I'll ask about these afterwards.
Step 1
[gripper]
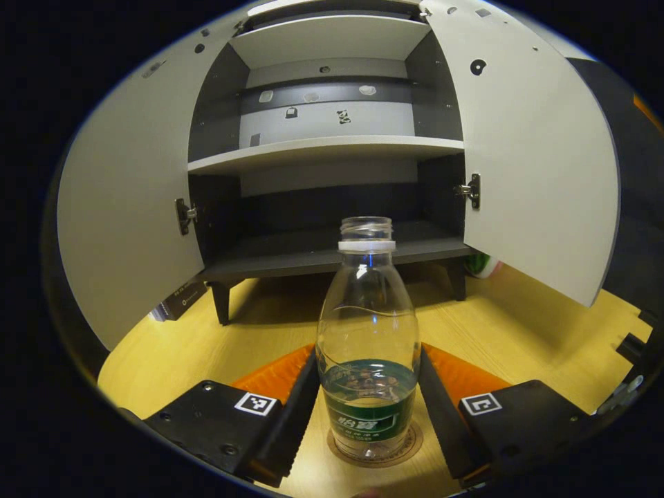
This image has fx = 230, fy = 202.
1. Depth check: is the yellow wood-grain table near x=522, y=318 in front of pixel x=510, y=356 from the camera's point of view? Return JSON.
{"answer": false}
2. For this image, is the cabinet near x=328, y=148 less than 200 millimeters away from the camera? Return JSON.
{"answer": false}
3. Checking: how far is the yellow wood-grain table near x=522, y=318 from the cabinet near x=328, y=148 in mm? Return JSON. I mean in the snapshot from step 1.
{"answer_mm": 451}
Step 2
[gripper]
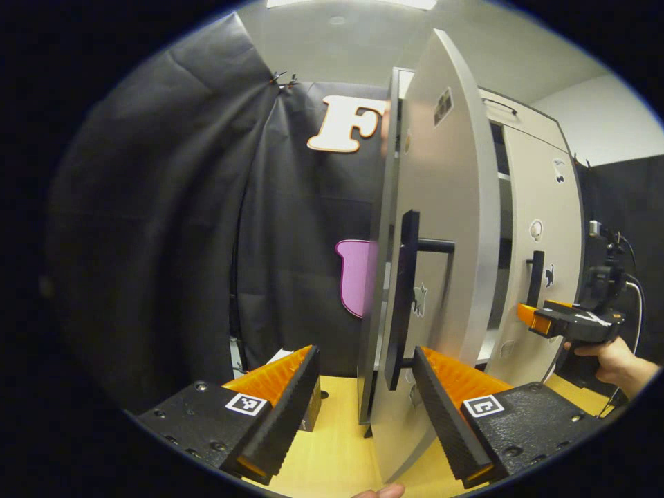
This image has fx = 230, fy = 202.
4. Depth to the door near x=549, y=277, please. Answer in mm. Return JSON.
{"answer_mm": 289}
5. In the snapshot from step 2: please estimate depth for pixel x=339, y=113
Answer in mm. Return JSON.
{"answer_mm": 655}
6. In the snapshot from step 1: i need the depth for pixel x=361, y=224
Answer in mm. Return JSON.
{"answer_mm": 116}
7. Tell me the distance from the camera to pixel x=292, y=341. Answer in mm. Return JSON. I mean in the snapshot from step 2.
{"answer_mm": 693}
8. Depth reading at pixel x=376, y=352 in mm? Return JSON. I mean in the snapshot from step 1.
{"answer_mm": 98}
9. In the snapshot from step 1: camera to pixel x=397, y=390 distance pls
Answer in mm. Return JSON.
{"answer_mm": 92}
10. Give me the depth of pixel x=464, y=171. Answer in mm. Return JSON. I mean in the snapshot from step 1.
{"answer_mm": 291}
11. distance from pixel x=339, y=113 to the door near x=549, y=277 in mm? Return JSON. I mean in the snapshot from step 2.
{"answer_mm": 844}
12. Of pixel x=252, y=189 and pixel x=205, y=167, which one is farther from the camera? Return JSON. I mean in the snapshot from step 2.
{"answer": "pixel x=252, y=189"}
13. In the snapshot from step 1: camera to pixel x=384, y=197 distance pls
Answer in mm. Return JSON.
{"answer_mm": 524}
